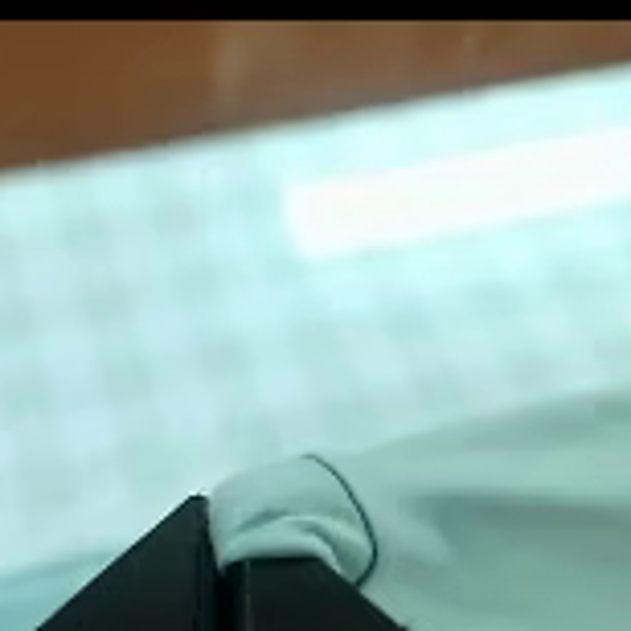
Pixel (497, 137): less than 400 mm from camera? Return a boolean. false
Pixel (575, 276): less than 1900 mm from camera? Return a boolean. true
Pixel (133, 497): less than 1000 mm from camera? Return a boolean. true
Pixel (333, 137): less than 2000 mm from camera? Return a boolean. true
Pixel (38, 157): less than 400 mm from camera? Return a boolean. false
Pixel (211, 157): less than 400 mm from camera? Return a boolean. false
